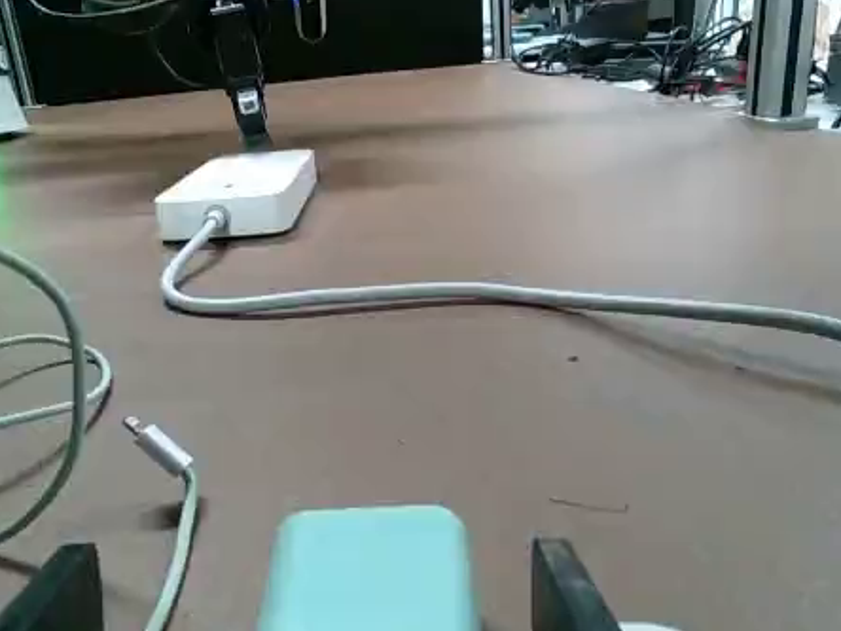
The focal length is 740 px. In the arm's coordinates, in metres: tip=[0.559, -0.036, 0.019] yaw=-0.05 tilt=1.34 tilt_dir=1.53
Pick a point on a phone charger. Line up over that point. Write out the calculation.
Phone charger: pixel (364, 611)
Going straight down, the gripper lands at: (322, 548)
Offset right in the picture ≈ 0.009 m
Offset up in the picture ≈ -0.025 m
Picture right, in the arm's axes = (cos(yaw), sin(yaw)) = (cos(-0.05), sin(-0.05)) = (0.999, -0.050)
Picture up, in the arm's axes = (-sin(yaw), cos(yaw)) = (0.050, 0.999)
Move = offset right · picture right + offset up · picture up = 0.009 · (0.999, -0.050) + (-0.025) · (0.050, 0.999) = (0.008, -0.025) m
Target = tip + move = (0.559, -0.036) + (0.008, -0.025) = (0.567, -0.061) m
Length of the move = √(0.008² + (-0.025)²) = 0.026 m
Lined up to begin with (within 0.02 m)? 0.026 ≥ 0.02, so no
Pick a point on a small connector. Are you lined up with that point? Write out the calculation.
Small connector: pixel (161, 444)
Going straight down, the gripper lands at: (322, 548)
Offset right in the picture ≈ -0.049 m
Offset up in the picture ≈ 0.056 m
Picture right, in the arm's axes = (cos(yaw), sin(yaw)) = (cos(-0.05), sin(-0.05)) = (0.999, -0.050)
Picture up, in the arm's axes = (-sin(yaw), cos(yaw)) = (0.050, 0.999)
Move = offset right · picture right + offset up · picture up = -0.049 · (0.999, -0.050) + 0.056 · (0.050, 0.999) = (-0.046, 0.058) m
Target = tip + move = (0.559, -0.036) + (-0.046, 0.058) = (0.513, 0.022) m
Length of the move = √((-0.046)² + 0.058²) = 0.074 m
Lined up (within 0.02 m)? 0.074 ≥ 0.02, so no
